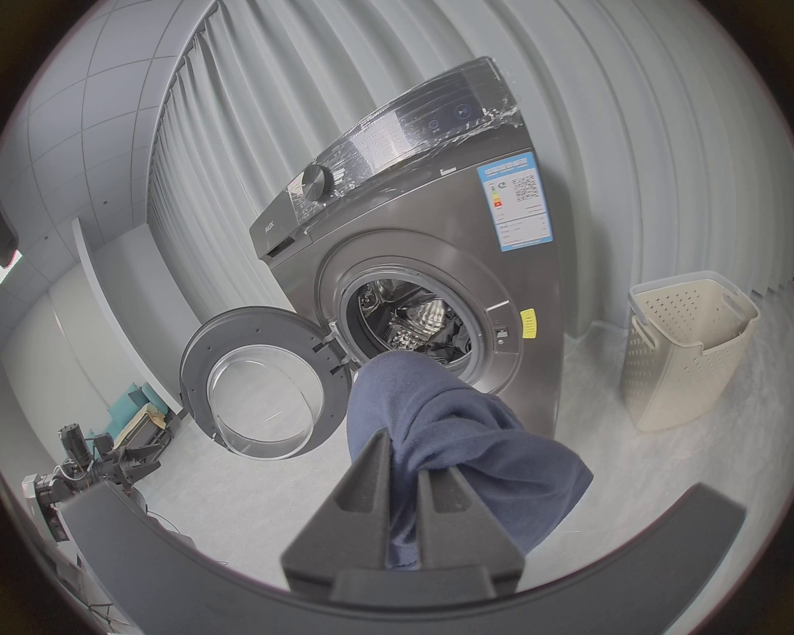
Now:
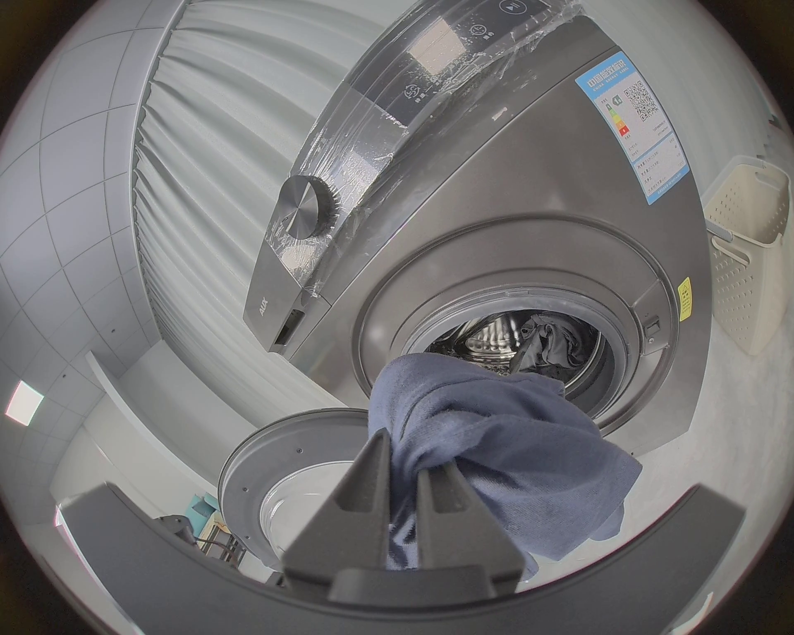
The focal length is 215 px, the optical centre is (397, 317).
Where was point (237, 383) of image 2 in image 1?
[207, 284]
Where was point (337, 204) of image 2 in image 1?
[334, 189]
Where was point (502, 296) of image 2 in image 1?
[405, 272]
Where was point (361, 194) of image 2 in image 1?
[347, 190]
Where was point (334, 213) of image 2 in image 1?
[331, 194]
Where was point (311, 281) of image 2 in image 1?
[306, 224]
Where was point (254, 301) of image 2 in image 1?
[263, 221]
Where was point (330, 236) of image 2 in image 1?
[325, 204]
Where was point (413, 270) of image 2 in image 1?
[363, 240]
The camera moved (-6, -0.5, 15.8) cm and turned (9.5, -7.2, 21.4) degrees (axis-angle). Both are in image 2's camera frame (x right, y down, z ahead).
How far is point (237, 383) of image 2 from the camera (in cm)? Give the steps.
Same point in image 1: (207, 284)
Lens distortion: too large to triangulate
Estimated depth: about 198.0 cm
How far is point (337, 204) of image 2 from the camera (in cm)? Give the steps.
Same point in image 1: (334, 189)
Lens distortion: too large to triangulate
Estimated depth: about 16.7 cm
